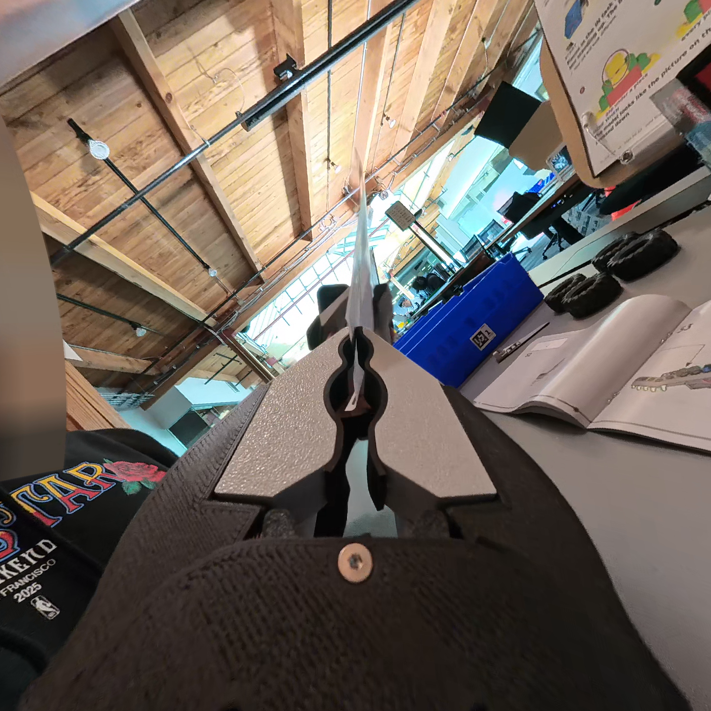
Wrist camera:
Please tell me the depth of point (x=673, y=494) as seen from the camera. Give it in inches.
Its depth is about 5.6in.
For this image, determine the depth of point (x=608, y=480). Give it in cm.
The camera is 17.3cm from point (x=608, y=480).
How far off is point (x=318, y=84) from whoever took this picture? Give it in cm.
The camera is 338.5cm from point (x=318, y=84).
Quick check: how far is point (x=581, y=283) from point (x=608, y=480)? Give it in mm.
I'd say 293mm.
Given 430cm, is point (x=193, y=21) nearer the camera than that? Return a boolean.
true
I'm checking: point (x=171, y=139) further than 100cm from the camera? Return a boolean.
true
